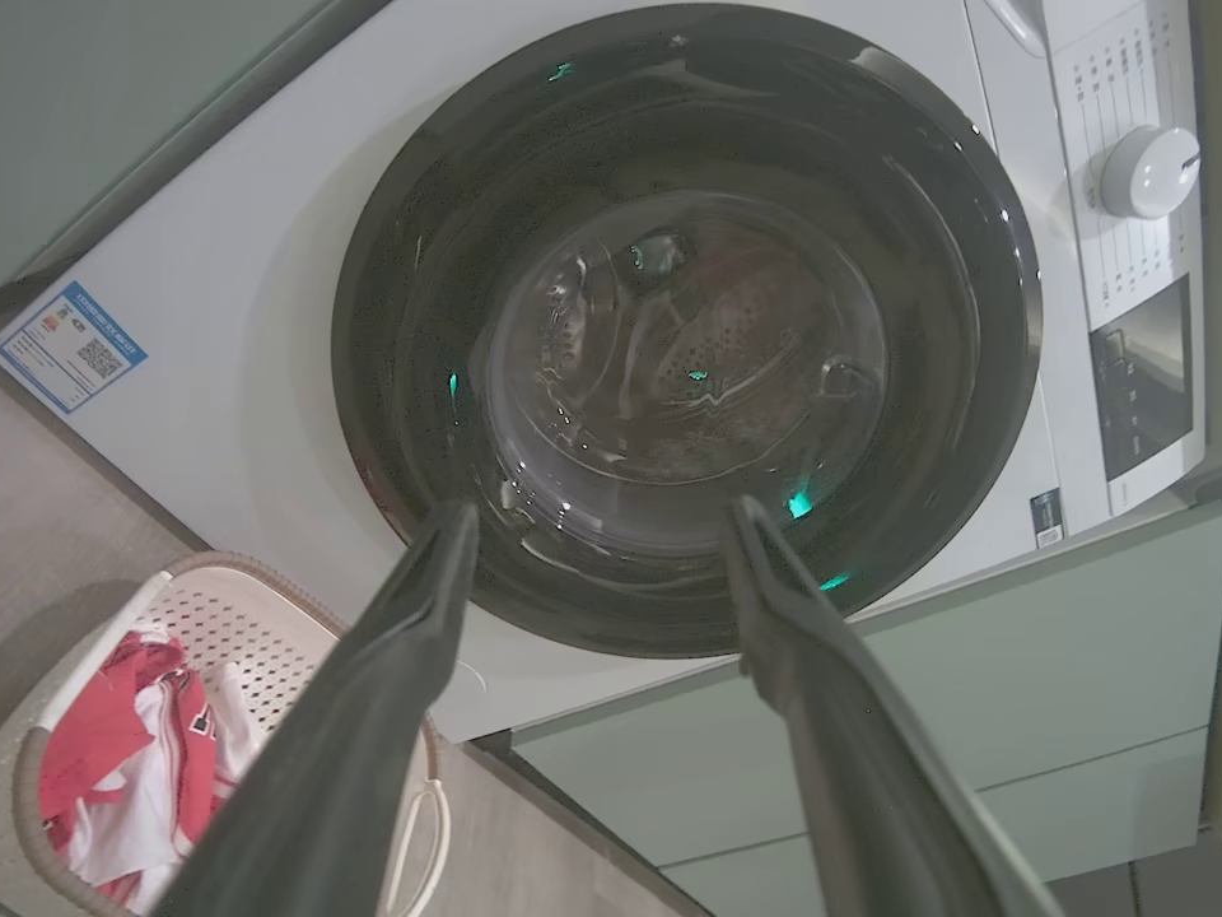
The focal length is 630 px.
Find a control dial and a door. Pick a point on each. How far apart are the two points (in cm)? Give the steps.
Control dial: at (1144, 171), depth ≈ 36.8 cm
Door: at (414, 319), depth ≈ 41.5 cm
Gap across the image ≈ 46.2 cm
Depth gap = 41.5 - 36.8 = 4.7 cm
Distance = √(gap across the image² + depth gap²) = √(46.2² + 4.7²) = 46.4 cm
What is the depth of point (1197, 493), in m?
0.54
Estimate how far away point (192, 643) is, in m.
0.51
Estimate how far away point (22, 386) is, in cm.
49.7
